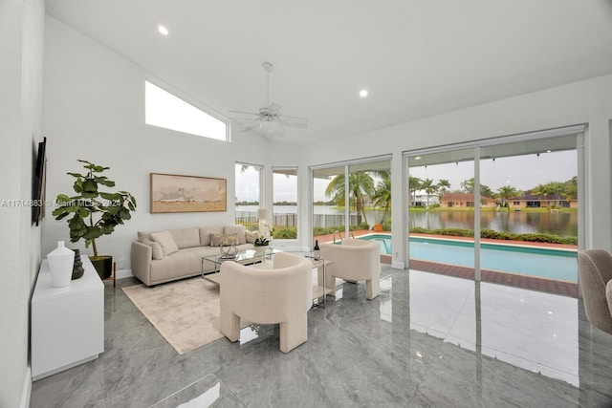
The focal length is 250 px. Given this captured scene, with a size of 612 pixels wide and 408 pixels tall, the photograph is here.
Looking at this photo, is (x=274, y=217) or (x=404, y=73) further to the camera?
(x=274, y=217)

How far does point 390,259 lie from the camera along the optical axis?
5.52 metres

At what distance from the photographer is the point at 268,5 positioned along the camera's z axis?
2898mm

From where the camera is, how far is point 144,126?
15.5ft

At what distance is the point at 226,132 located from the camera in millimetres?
6164

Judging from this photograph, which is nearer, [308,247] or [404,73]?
[404,73]

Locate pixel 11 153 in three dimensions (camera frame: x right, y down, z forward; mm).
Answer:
(-1677, -289, 1418)

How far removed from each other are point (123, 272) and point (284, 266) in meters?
3.48

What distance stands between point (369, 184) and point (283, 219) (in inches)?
105

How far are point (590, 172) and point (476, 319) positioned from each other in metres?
2.58

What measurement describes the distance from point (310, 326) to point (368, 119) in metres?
4.10

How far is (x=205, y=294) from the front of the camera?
11.8 feet

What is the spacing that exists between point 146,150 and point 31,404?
4077mm

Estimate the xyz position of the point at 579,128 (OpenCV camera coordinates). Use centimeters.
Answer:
(378, -104, 343)

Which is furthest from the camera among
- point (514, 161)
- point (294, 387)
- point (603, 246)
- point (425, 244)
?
point (425, 244)

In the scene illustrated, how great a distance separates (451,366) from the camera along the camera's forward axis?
6.59ft

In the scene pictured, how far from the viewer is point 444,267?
190 inches

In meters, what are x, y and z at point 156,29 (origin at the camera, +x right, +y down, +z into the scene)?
(-2.22, -2.59, 3.68)

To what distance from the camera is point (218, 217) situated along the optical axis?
584 cm

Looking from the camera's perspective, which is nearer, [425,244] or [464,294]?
[464,294]

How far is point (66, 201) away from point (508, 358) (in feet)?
17.1

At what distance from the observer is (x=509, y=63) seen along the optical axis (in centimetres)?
318

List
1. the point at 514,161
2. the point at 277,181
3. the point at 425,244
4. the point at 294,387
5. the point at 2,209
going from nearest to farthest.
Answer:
the point at 2,209 → the point at 294,387 → the point at 514,161 → the point at 425,244 → the point at 277,181
